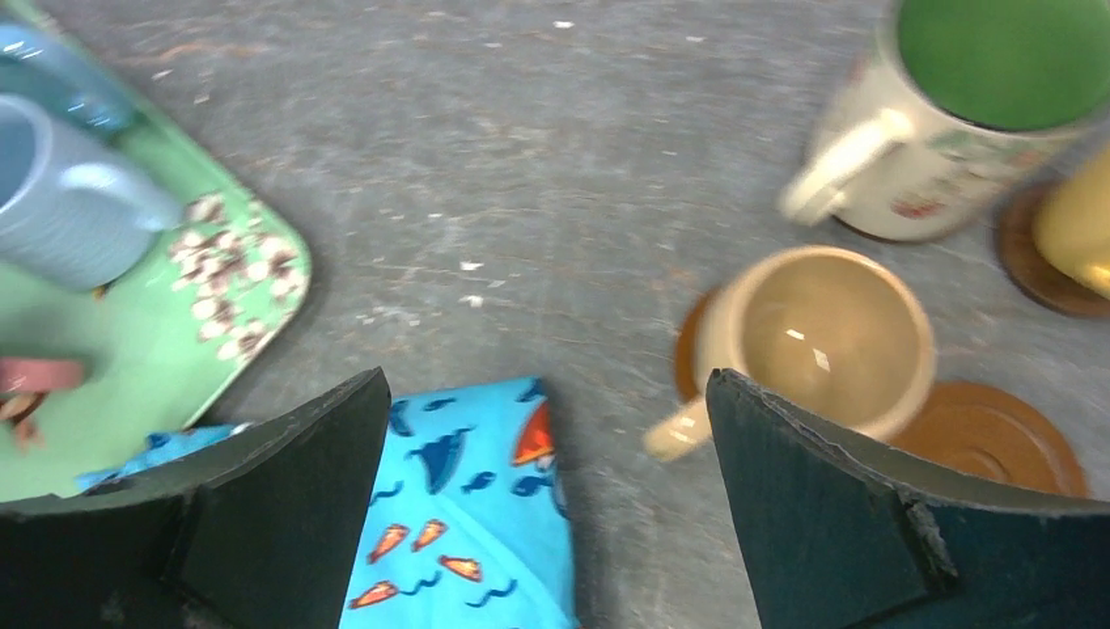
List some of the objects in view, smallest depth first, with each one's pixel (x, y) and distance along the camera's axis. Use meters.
blue patterned cloth: [466, 526], 0.280 m
beige mug: [833, 332], 0.297 m
beige mug: [1071, 231], 0.306 m
brown round coaster: [981, 430], 0.306 m
white and green mug: [950, 104], 0.318 m
brown round coaster: [1017, 253], 0.335 m
brown round coaster: [683, 361], 0.336 m
light blue mug: [76, 214], 0.343 m
light blue mug: [35, 66], 0.350 m
green floral tray: [165, 340], 0.377 m

